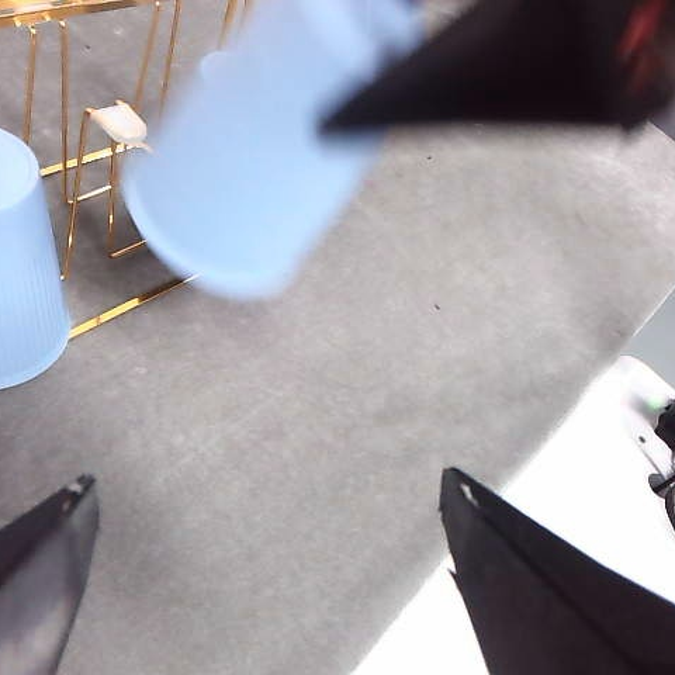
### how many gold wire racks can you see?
just one

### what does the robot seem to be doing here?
moving cups at a gold wire rack

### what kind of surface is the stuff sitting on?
it's on a plain grey surface with a slightly mottled look.

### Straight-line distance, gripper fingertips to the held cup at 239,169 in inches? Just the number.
4.7

